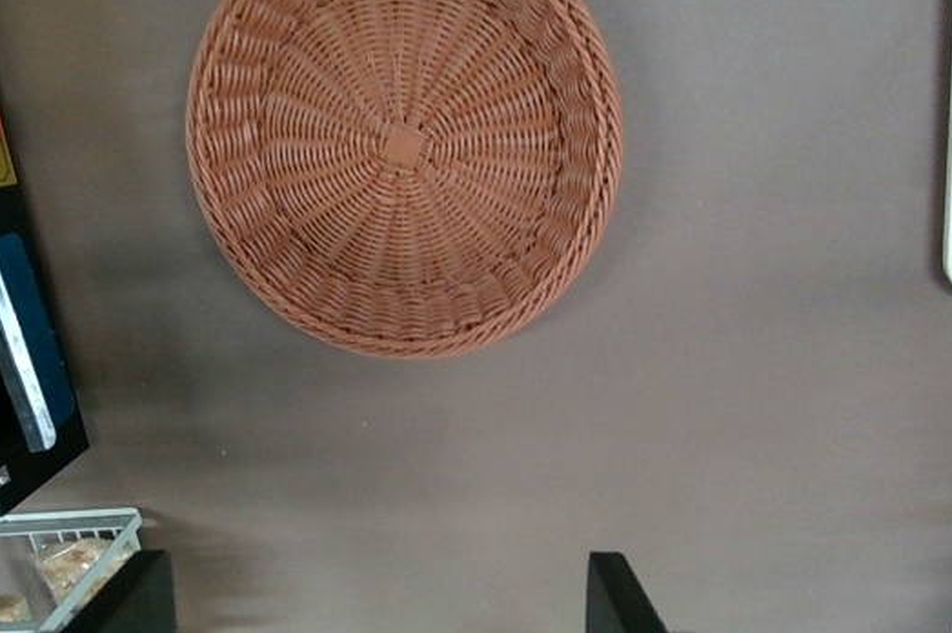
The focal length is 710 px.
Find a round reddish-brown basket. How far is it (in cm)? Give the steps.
Pixel: (406, 122)
Edges: (188, 130), (621, 130)
Span in the image = 621 - 188 = 433 px
Physical span ≈ 28.8 cm
Distance from the camera = focal length · physical span / span in the image = 710 · 28.8 / 433 = 47.2 cm
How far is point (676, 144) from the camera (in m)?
0.495
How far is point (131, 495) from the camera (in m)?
0.663
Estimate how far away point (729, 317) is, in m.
0.535
